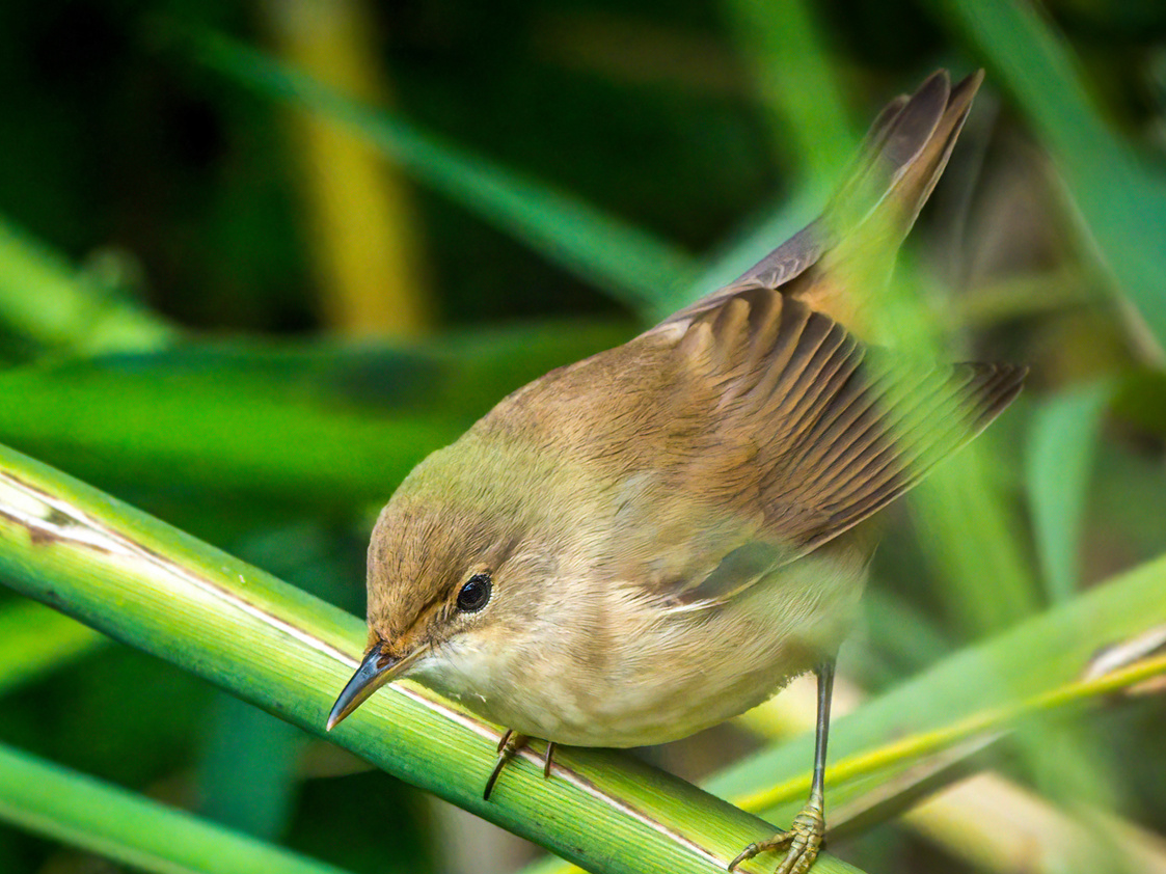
Grasp planning: width of the small brown bird? Answer: Approximately 0.047 m.
How far from the camera would you say the small brown bird is? Answer: Approximately 0.191 m.
